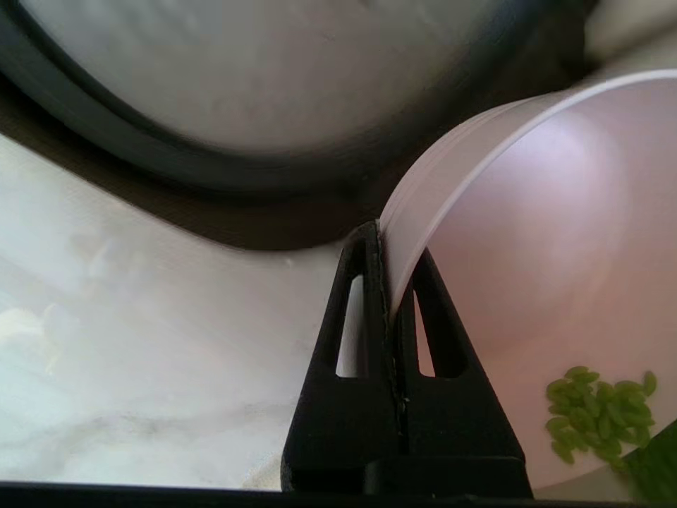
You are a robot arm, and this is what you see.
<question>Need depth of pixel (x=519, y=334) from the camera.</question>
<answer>Around 7.7 in.</answer>
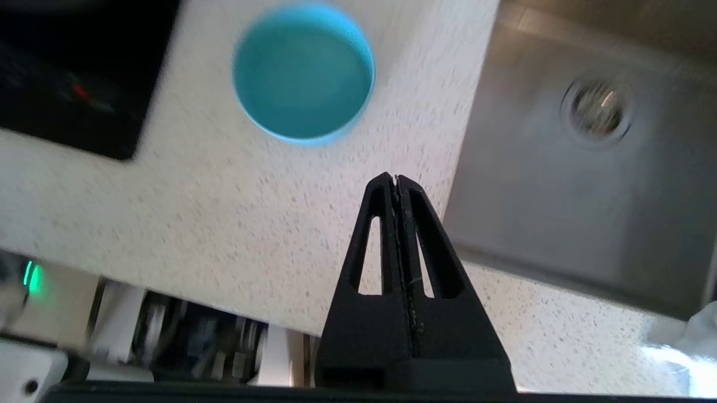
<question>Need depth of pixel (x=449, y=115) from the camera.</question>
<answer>Around 14.1 in.</answer>
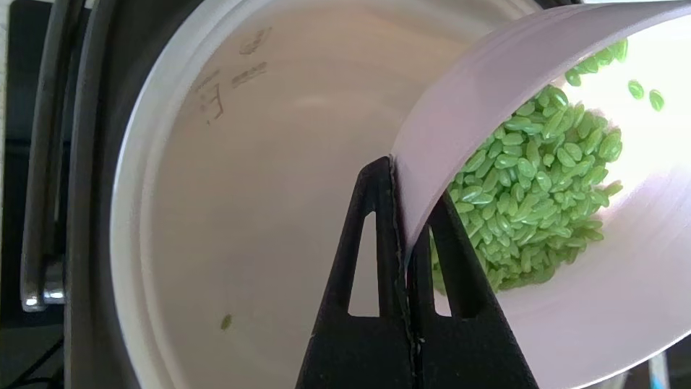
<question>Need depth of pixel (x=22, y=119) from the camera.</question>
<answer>Around 10.7 in.</answer>
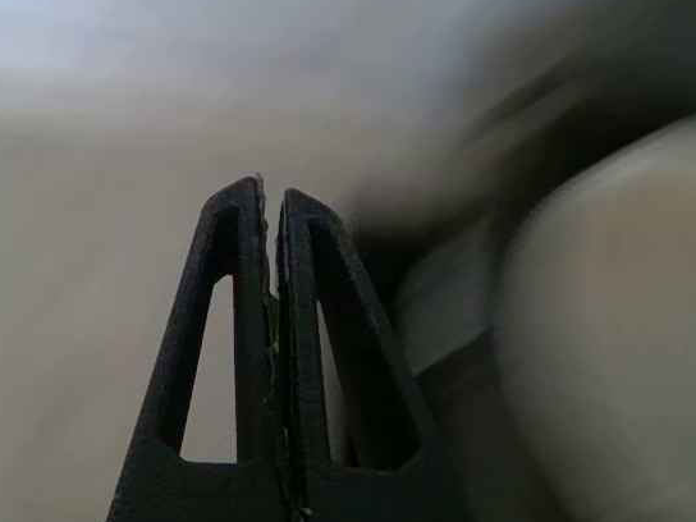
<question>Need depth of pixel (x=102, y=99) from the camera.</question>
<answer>Around 21.9 in.</answer>
